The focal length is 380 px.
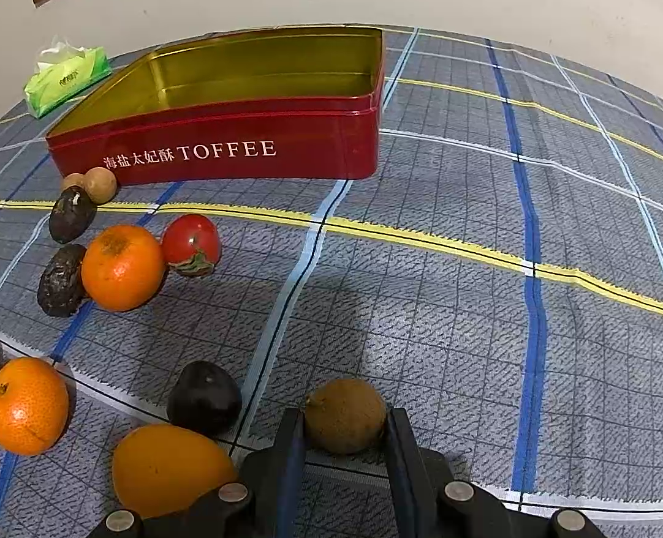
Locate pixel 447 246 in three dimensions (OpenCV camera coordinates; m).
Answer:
(0.055, -0.012, 0.175)

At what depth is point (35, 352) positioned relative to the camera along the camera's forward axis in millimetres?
147

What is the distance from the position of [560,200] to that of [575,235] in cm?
3.2

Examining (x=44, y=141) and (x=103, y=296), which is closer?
(x=103, y=296)

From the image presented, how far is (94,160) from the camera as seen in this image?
21.4 cm

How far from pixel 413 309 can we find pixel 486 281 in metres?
0.039

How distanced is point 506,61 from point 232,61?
32.3cm

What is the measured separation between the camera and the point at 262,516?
6.6cm

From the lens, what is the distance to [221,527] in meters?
0.060

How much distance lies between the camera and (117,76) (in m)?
0.275

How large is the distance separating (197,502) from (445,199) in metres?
0.183

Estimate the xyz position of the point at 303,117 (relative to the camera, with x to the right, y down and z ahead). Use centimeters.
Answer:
(-1.5, -8.0, 18.6)

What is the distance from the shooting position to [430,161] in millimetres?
224

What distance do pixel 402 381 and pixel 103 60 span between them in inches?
23.77

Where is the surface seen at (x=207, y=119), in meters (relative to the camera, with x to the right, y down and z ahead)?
(-0.068, -0.084, 0.190)

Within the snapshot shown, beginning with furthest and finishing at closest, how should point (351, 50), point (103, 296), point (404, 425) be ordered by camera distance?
1. point (351, 50)
2. point (103, 296)
3. point (404, 425)

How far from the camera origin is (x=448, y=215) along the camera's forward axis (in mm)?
190

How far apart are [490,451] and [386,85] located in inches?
11.94

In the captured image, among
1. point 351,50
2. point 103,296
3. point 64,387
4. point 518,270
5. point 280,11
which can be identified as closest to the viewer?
point 64,387

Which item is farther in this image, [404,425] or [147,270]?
[147,270]

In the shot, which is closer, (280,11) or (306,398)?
(306,398)

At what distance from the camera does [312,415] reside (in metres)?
0.110

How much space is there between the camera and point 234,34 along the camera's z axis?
0.998ft
